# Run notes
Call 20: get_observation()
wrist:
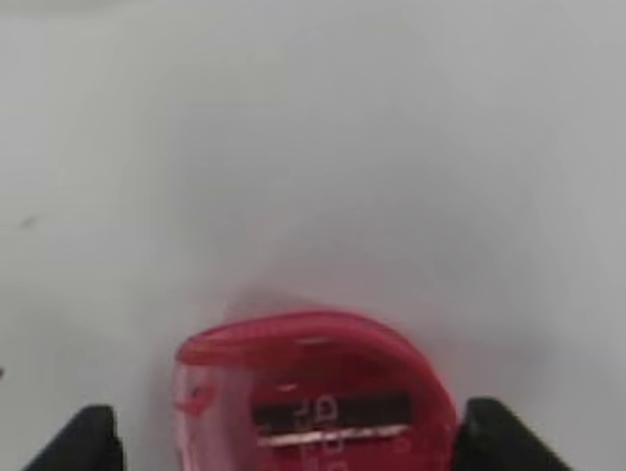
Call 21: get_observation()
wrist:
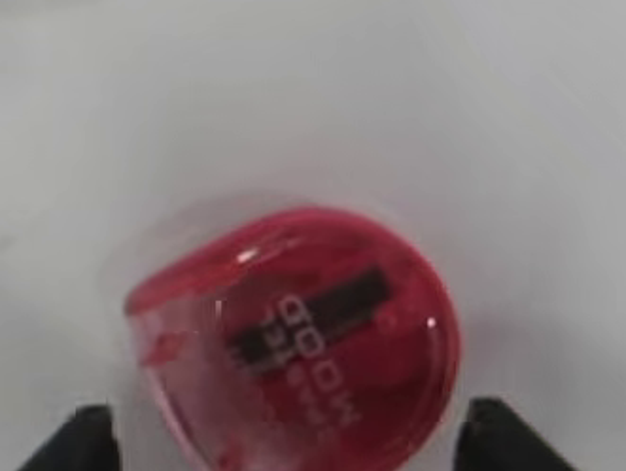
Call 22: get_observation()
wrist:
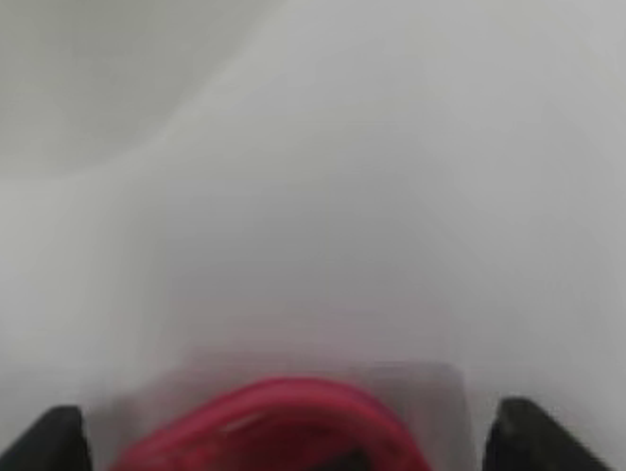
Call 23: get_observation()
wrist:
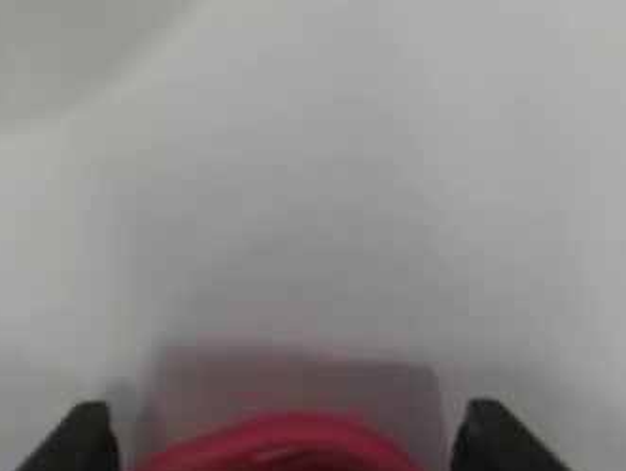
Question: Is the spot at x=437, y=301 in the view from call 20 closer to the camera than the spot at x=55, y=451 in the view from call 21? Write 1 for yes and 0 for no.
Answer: 0

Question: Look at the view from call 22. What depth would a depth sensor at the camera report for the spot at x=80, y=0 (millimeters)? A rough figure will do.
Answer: about 130 millimetres

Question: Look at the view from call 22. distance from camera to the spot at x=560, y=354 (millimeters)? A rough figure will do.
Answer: about 132 millimetres

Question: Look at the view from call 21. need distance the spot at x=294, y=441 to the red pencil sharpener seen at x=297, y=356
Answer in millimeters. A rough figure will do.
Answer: about 11 millimetres

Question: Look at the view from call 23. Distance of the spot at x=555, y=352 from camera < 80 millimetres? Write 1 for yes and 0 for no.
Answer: 0

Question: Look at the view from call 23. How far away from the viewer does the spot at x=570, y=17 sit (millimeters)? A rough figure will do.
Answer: about 127 millimetres

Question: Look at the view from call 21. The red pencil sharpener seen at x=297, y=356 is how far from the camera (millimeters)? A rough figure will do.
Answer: about 117 millimetres

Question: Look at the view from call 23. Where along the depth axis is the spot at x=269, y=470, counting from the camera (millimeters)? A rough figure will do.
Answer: about 110 millimetres

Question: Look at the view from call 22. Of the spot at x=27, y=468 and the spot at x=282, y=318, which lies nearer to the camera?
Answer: the spot at x=27, y=468

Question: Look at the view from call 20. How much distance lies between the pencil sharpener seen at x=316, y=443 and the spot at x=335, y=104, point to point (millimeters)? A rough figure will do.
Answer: about 51 millimetres

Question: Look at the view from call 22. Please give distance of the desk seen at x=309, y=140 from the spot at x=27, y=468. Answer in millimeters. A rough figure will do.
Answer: about 59 millimetres

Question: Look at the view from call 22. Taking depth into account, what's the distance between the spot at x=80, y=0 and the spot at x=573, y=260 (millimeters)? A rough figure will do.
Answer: about 78 millimetres

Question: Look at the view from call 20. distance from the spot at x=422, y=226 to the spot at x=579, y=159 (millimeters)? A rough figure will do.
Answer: about 26 millimetres

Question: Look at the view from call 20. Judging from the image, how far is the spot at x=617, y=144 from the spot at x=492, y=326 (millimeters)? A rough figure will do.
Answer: about 33 millimetres

